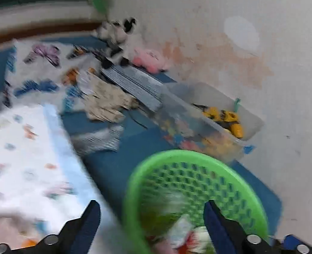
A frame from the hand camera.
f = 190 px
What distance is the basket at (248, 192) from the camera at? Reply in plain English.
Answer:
The depth of the basket at (248, 192) is 32.6 cm.
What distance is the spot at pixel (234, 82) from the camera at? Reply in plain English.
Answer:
The depth of the spot at pixel (234, 82) is 84.1 cm.
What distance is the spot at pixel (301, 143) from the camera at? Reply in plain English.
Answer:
The depth of the spot at pixel (301, 143) is 64.0 cm.
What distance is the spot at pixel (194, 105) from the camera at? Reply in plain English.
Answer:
The depth of the spot at pixel (194, 105) is 89.0 cm.
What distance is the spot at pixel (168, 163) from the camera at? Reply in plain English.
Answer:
The depth of the spot at pixel (168, 163) is 34.4 cm.
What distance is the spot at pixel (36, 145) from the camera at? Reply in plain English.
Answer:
The depth of the spot at pixel (36, 145) is 30.2 cm.
